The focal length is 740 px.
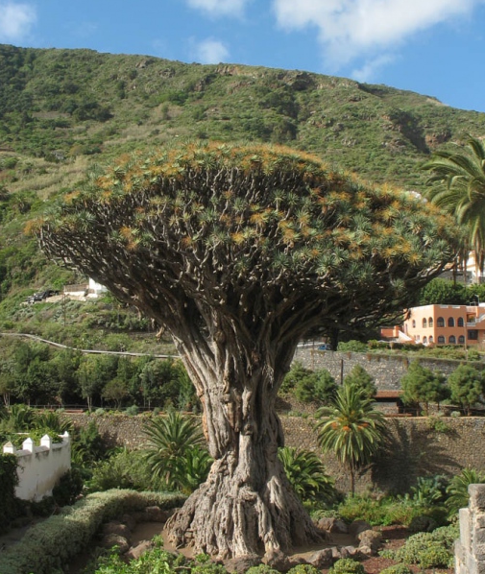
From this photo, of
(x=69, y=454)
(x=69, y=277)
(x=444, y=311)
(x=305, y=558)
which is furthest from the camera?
(x=69, y=277)

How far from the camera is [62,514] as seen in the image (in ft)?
49.6

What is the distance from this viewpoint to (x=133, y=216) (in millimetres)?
14354

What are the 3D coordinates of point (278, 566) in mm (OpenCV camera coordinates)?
(633, 4856, 12885)

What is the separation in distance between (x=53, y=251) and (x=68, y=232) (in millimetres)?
842

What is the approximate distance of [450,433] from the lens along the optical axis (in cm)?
2449

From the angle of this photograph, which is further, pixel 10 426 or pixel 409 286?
pixel 10 426

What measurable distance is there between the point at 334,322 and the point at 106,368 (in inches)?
729

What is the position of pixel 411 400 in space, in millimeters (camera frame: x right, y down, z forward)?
(6397, 4307, 28126)

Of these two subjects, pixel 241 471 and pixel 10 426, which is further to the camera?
pixel 10 426

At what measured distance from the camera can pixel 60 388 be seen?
31.9 metres

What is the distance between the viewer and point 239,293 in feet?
47.0

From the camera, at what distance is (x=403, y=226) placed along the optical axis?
14.4 meters

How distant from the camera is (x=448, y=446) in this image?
2441 cm

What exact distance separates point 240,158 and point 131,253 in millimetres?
2805

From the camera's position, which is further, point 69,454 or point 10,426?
point 10,426

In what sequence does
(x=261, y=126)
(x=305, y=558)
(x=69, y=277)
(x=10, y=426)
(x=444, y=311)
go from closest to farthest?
1. (x=305, y=558)
2. (x=10, y=426)
3. (x=444, y=311)
4. (x=69, y=277)
5. (x=261, y=126)

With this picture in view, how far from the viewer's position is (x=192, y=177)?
14.4 meters

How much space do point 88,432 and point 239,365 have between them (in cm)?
1397

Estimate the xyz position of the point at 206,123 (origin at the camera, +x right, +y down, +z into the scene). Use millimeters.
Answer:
(-3688, -16991, 77053)

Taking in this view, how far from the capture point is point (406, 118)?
78045 mm

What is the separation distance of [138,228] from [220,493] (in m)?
5.39

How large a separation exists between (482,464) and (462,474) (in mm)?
1893
